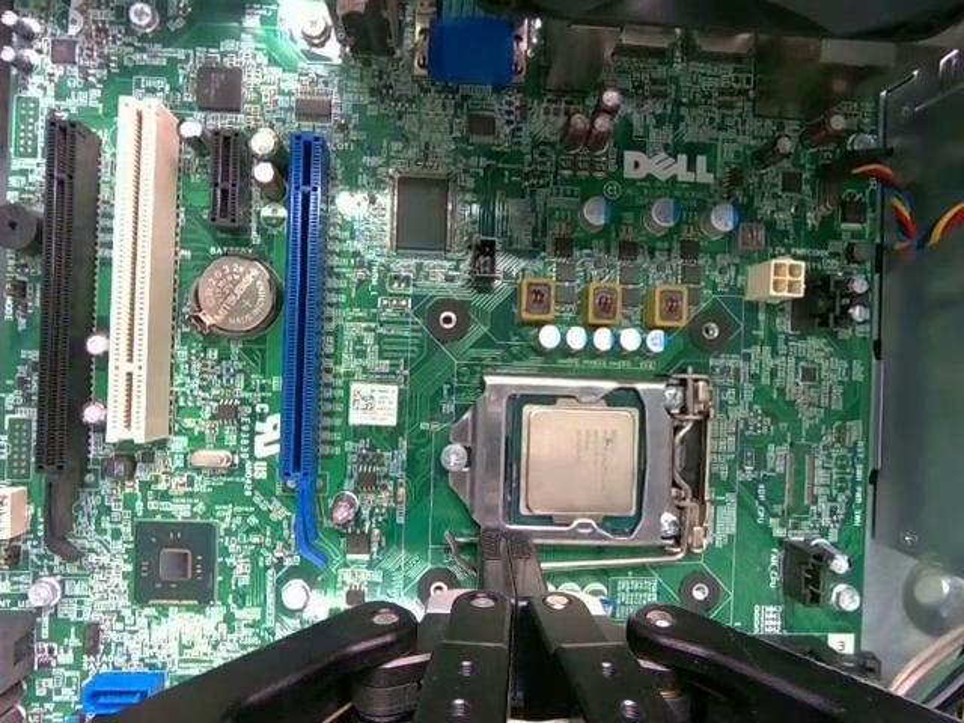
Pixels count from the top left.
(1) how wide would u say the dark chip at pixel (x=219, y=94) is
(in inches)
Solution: 0.5
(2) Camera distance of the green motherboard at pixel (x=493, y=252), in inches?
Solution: 6.3
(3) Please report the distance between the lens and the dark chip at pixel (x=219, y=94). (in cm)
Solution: 16.3
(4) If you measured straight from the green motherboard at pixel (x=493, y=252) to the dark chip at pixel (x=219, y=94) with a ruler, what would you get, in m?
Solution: 0.088
